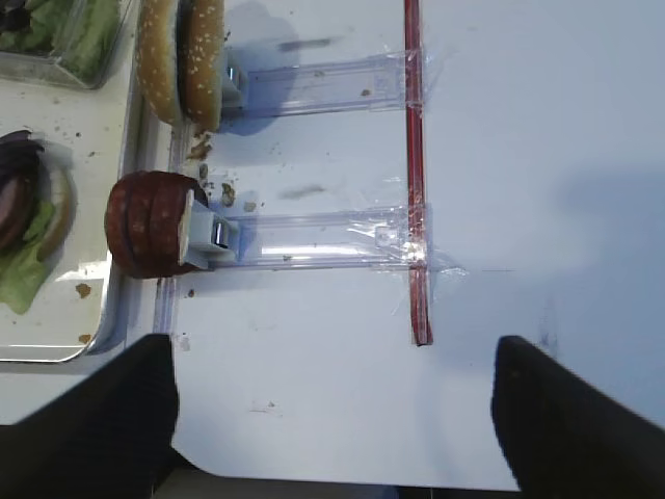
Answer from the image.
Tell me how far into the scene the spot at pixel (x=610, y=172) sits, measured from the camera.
around 30.3 cm
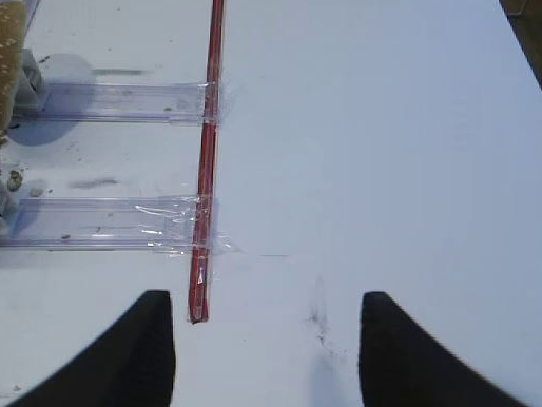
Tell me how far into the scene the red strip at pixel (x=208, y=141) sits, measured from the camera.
around 37.6 cm
